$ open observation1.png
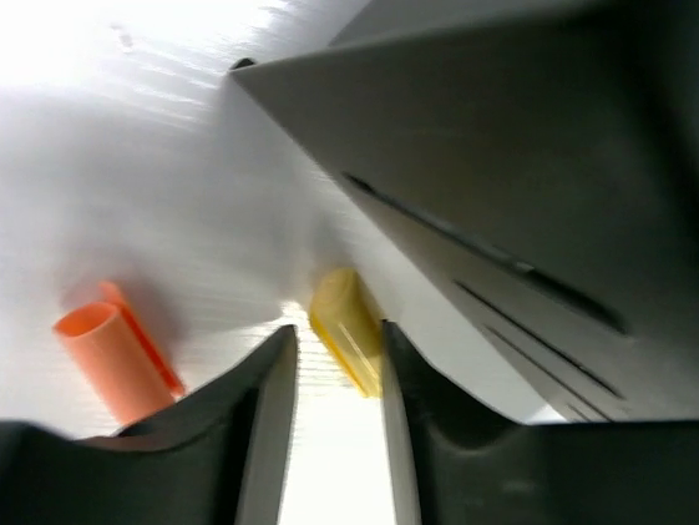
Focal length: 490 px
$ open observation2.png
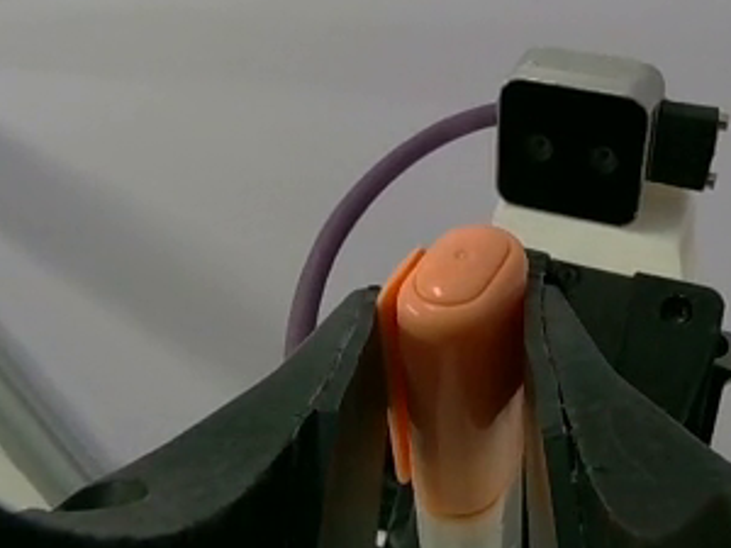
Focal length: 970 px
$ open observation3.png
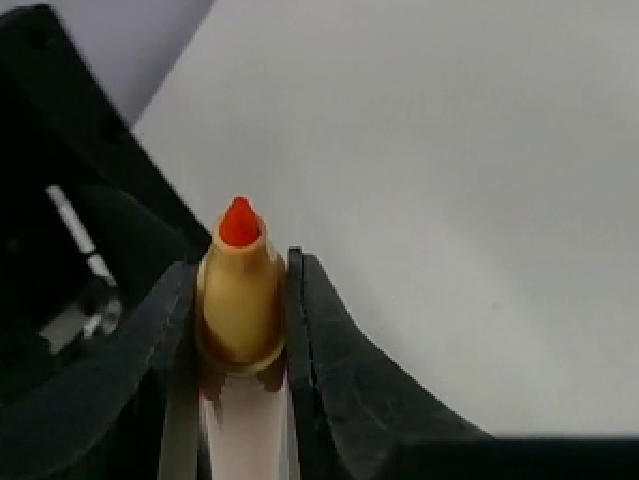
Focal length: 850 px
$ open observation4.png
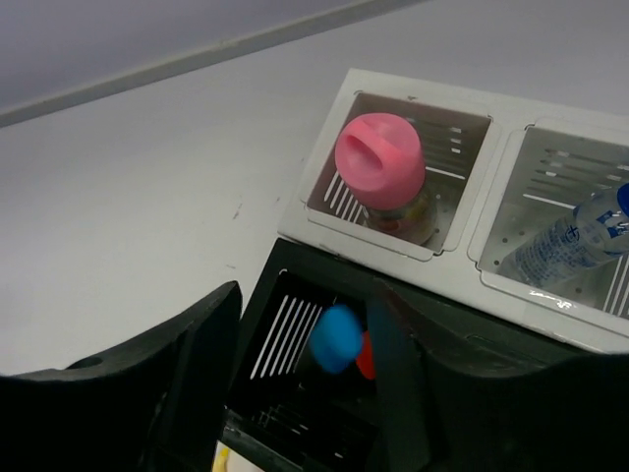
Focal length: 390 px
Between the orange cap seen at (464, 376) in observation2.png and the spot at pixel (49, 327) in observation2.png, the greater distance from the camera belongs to the spot at pixel (49, 327) in observation2.png.
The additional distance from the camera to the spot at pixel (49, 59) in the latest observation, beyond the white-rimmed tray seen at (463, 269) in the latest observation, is 295mm.
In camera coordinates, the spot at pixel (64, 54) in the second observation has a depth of 749mm.
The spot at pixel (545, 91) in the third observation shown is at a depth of 397mm.
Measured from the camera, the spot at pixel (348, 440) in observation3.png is 74mm away.
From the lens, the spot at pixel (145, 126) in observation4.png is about 456mm away.
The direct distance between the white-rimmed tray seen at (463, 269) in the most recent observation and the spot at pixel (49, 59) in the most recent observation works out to 548mm.
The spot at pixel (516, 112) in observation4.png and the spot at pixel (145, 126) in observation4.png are 407mm apart.
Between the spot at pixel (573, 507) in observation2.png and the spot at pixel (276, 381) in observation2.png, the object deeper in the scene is the spot at pixel (276, 381) in observation2.png.
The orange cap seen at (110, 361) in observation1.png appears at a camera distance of 126mm.
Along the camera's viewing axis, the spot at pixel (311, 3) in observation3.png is 583mm out.
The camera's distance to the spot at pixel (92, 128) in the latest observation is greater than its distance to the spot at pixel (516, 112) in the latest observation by 293mm.
